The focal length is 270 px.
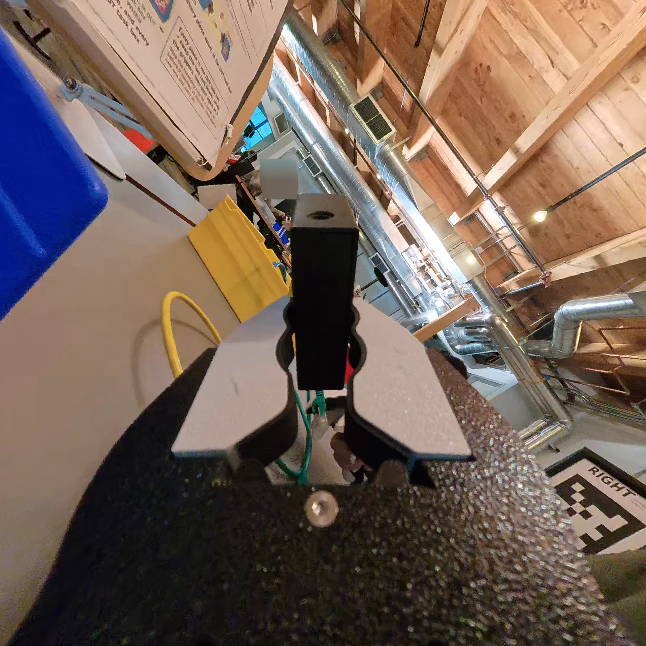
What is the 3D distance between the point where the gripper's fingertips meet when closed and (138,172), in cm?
50.0

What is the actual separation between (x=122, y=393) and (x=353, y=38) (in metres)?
5.898

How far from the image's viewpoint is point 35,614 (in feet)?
0.135

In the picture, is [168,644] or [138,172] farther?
[138,172]

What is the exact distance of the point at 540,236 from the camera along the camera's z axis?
3.280m

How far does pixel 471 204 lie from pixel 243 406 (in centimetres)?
416.8

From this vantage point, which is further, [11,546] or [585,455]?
[585,455]

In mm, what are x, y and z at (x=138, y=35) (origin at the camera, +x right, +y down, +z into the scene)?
(-166, -259, 244)

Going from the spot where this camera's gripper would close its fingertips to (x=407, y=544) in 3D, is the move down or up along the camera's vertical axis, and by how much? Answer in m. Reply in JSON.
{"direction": "down", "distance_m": 0.047}

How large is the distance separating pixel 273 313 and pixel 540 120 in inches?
123.71

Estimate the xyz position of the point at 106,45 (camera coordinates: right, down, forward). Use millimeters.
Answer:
(-175, -225, 220)

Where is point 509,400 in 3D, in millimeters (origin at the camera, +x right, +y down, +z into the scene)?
(2638, 1094, 3839)

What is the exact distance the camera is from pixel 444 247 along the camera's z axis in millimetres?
3690

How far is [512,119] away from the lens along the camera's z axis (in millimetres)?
2746

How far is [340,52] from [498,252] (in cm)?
412.6

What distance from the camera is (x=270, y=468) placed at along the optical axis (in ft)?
0.906

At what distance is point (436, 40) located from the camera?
2.562m

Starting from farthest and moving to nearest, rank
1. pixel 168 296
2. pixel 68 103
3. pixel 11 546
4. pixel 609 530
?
pixel 609 530, pixel 68 103, pixel 168 296, pixel 11 546

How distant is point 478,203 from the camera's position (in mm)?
3414

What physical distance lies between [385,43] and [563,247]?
3.508 m

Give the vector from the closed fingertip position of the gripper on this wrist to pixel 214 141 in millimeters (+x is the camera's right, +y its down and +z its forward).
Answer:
(-157, -251, 248)

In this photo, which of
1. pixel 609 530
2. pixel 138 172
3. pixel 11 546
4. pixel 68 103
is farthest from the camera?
pixel 609 530

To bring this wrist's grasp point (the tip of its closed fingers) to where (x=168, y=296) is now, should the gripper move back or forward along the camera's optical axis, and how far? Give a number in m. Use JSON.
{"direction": "forward", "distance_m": 0.106}

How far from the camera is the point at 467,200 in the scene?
346.9cm

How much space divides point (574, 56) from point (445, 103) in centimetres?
153.6

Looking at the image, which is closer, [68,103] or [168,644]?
[168,644]

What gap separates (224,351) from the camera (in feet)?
0.300
